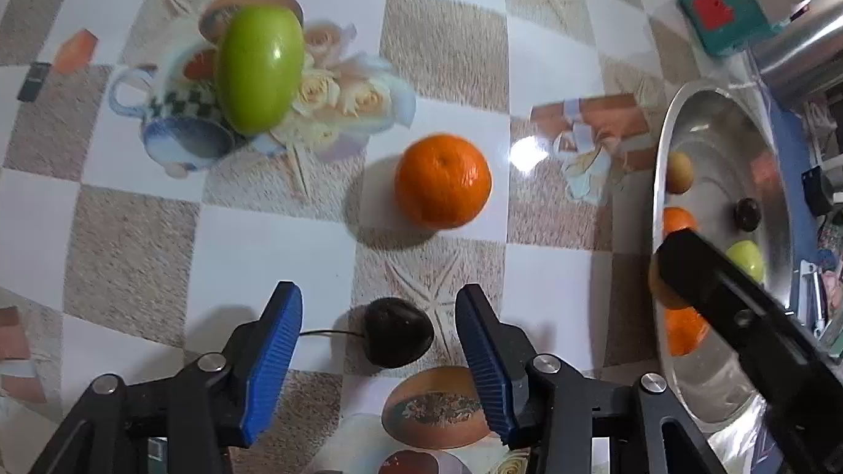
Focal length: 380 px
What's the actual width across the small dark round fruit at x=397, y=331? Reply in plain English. Best guess: 25 mm.
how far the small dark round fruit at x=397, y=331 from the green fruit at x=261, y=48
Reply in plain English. Looks like 114 mm.
